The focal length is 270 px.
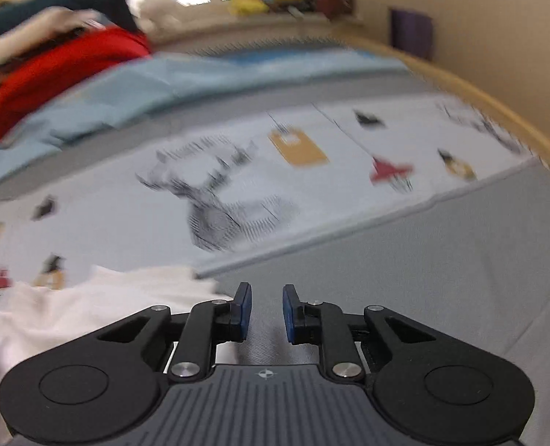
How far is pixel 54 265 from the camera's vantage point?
0.273 m

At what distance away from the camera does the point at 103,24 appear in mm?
587

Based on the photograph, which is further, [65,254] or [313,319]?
[65,254]

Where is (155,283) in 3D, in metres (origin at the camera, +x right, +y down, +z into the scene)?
(-0.094, 0.048, 0.199)

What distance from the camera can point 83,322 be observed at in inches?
6.19

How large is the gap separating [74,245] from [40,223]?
130mm

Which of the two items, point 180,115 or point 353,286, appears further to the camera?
point 180,115

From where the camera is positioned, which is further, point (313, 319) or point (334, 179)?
point (334, 179)

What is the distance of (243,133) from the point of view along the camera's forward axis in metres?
0.455

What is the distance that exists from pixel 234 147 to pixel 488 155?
1.532 ft

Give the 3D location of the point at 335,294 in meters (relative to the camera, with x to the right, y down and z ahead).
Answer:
(0.054, 0.064, 0.235)

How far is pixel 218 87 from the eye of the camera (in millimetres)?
584

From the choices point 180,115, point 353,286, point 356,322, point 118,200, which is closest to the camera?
point 356,322

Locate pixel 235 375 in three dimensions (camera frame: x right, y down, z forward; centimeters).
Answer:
(-0.9, 3.5, 5.5)

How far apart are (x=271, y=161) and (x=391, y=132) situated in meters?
0.232

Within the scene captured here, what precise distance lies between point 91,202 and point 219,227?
9.17 inches

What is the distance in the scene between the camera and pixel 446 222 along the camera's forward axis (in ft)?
0.938

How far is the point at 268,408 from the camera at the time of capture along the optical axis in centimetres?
4.5

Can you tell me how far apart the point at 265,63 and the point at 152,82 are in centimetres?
38.5

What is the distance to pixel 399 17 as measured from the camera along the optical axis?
2.809ft

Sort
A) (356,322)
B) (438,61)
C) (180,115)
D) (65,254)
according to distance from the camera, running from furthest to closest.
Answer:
(438,61) > (180,115) > (65,254) > (356,322)

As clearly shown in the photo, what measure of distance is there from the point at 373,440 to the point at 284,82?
0.716 meters

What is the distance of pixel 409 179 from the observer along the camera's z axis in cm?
34.5
